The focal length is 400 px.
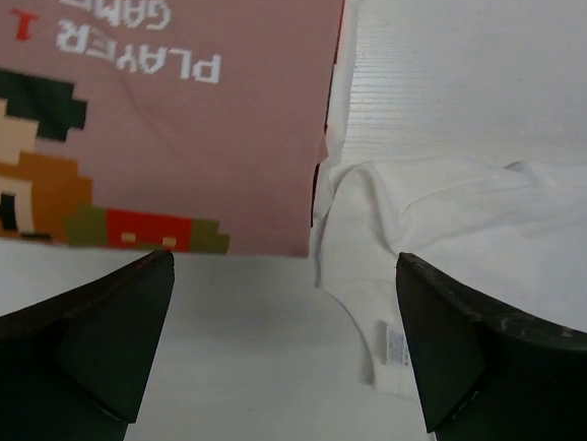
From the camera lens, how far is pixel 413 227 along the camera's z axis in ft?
0.985

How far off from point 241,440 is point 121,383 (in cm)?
24.8

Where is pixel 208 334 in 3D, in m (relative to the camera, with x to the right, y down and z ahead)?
(-0.063, 0.086, 0.300)

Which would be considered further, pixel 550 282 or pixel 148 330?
pixel 550 282

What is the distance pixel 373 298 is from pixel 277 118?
169 mm

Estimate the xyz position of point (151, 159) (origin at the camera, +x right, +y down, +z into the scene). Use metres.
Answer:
(-0.067, -0.029, 0.189)

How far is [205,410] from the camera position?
311 mm

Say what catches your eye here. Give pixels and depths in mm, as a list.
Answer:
- pink tee (182, 141): 191 mm
- white tee (487, 222): 307 mm

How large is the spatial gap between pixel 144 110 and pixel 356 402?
0.271 m

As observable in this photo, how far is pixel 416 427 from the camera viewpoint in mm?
334

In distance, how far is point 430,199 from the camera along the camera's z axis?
0.977 ft

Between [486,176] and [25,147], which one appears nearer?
[25,147]

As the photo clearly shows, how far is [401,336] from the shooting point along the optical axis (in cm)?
31.6

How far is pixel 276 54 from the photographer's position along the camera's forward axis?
0.192 metres

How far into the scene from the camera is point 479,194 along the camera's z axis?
11.90 inches

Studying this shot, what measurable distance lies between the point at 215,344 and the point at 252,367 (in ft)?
0.111

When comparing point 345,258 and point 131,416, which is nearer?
point 131,416

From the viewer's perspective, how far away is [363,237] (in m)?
0.297
